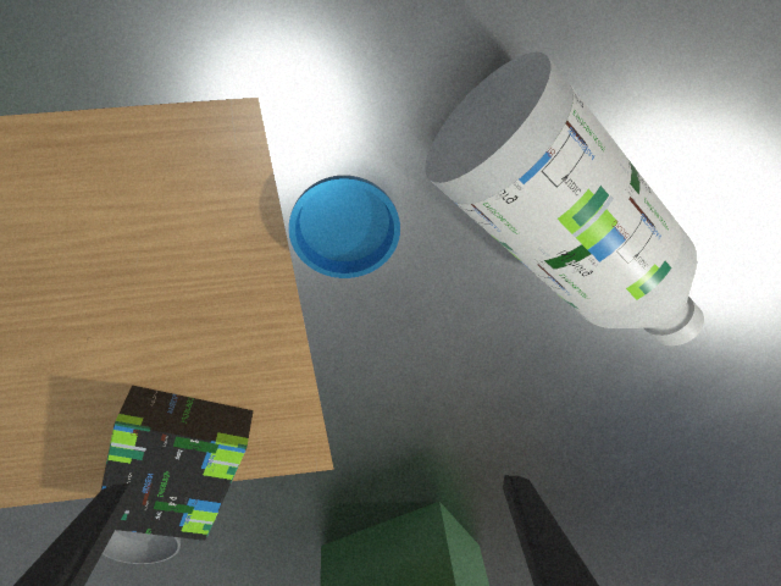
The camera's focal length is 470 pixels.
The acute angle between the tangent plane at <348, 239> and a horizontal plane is 0°.
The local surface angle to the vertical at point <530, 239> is 54°.
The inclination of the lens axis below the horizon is 54°.
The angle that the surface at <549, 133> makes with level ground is 25°.
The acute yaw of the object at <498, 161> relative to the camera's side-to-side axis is 43°.
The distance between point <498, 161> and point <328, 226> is 10.7 centimetres.
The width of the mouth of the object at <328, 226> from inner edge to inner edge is 5.1 centimetres.
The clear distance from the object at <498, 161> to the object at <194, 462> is 20.8 centimetres.
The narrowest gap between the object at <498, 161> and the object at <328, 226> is 2.8 centimetres.
